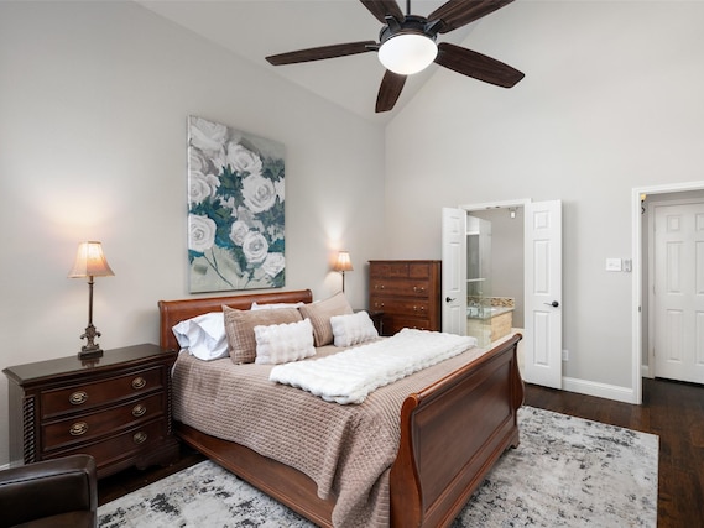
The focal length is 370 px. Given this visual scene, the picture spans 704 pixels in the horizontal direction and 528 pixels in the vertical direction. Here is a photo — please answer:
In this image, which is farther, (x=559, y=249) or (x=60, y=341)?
(x=559, y=249)

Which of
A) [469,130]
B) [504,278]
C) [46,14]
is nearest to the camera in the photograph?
[46,14]

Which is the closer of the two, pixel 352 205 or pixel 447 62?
pixel 447 62

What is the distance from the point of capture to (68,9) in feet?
8.37

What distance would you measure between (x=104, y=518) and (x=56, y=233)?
5.76 ft

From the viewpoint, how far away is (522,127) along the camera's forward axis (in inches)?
166

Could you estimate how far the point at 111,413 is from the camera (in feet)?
7.56

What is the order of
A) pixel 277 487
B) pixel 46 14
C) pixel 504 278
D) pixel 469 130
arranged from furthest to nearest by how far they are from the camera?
1. pixel 504 278
2. pixel 469 130
3. pixel 46 14
4. pixel 277 487

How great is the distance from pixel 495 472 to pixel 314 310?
1.80 meters

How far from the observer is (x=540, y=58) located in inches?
161

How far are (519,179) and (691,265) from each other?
2.08 m

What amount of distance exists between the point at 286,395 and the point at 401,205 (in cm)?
377

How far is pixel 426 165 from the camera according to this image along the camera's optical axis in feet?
16.6

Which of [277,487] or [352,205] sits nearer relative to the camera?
[277,487]

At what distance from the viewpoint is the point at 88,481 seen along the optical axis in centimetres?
145

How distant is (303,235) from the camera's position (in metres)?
4.24

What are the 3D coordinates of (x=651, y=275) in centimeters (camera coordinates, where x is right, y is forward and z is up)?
(350, 424, -13)

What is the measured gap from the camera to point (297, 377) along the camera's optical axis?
2069 millimetres

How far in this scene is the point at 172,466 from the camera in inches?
101

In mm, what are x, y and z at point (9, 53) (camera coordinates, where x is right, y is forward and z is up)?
(-2077, 2335, 1277)

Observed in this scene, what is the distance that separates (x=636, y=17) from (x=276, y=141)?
12.3 ft

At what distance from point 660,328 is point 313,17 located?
16.5 feet

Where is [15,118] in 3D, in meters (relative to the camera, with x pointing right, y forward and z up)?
(-2.06, 2.36, 0.90)
